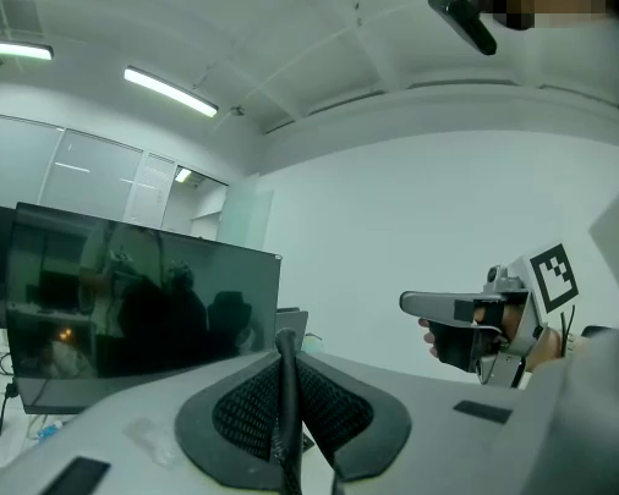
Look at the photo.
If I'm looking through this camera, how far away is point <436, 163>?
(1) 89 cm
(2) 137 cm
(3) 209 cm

(2)

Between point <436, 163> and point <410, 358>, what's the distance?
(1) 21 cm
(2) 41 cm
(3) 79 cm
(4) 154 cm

(4)

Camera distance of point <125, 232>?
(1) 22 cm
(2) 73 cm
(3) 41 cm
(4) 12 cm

(1)

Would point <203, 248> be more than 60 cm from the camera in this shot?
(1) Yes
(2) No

(2)

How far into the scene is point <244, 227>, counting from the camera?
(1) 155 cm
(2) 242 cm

(2)

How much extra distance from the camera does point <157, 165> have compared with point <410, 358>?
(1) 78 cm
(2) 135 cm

(1)

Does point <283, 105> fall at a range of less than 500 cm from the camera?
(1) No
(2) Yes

(2)

